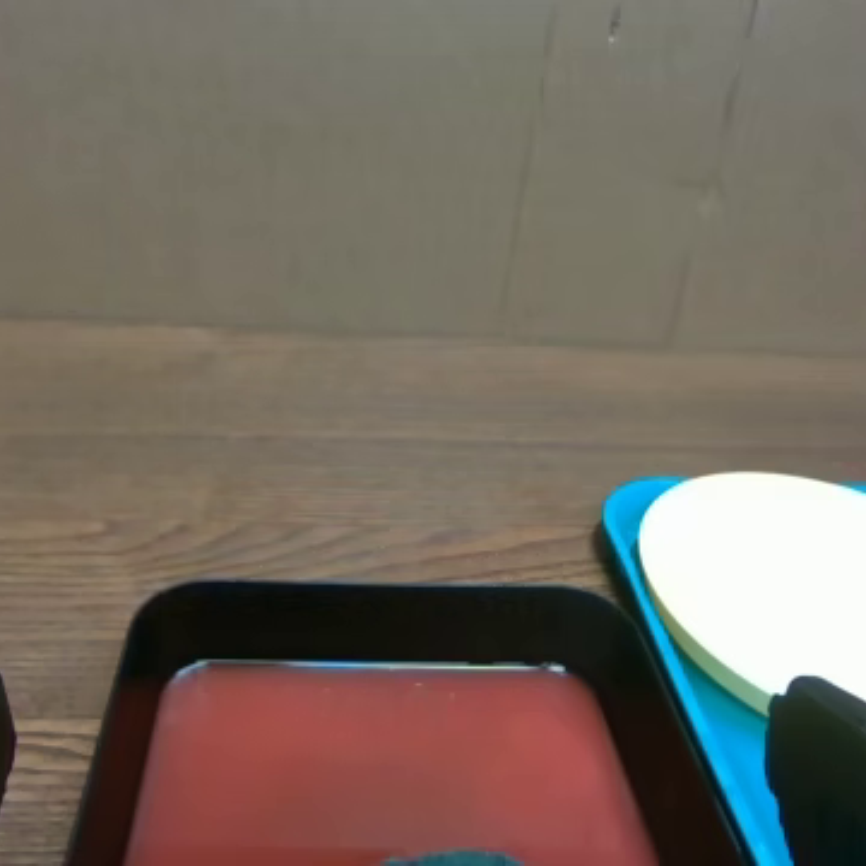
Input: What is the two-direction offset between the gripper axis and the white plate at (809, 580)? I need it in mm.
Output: right 204 mm and down 159 mm
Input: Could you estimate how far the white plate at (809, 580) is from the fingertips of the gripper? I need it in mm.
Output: approximately 354 mm
